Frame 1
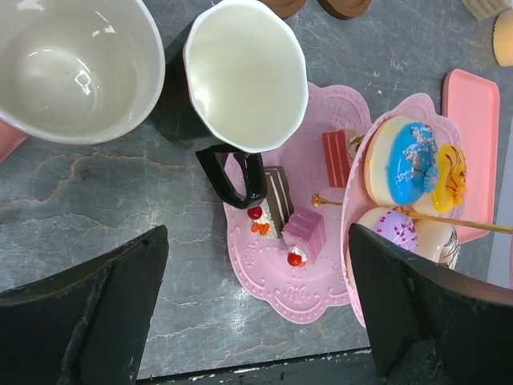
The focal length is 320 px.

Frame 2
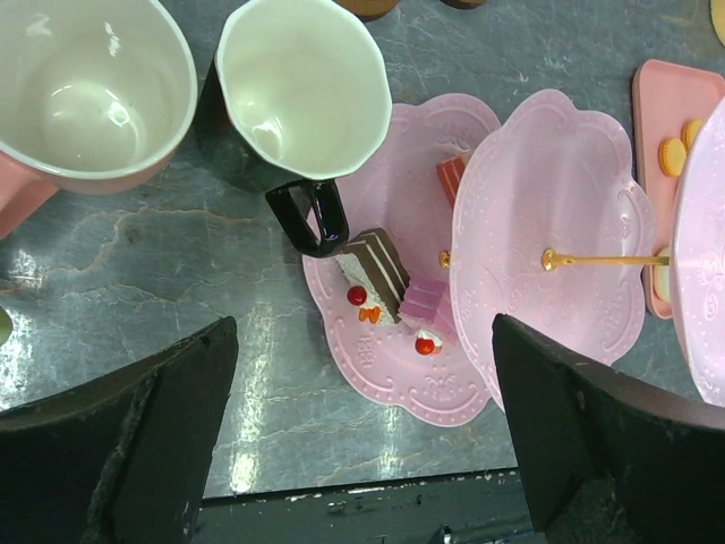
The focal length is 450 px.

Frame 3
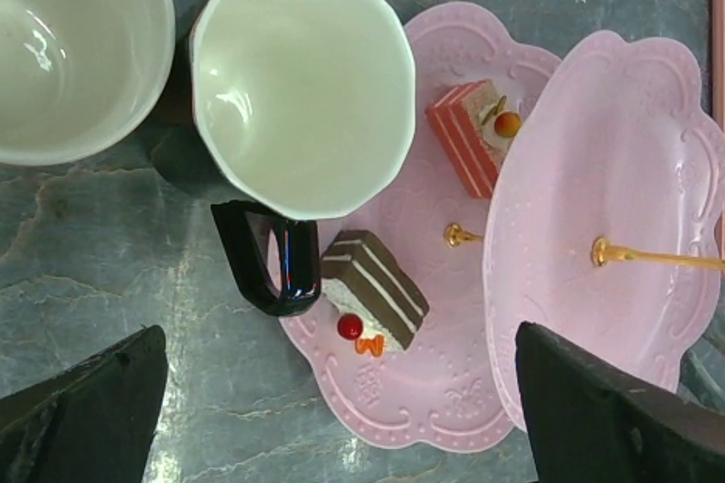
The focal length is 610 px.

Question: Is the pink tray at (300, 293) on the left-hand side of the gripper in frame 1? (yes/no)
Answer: no

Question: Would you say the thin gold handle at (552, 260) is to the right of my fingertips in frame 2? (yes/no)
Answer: yes

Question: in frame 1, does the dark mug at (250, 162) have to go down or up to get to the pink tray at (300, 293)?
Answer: down

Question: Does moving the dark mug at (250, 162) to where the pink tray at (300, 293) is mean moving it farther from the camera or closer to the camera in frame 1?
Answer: farther

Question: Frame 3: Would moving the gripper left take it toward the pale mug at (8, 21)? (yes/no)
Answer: yes

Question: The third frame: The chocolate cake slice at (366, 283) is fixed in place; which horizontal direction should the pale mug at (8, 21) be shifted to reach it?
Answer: right

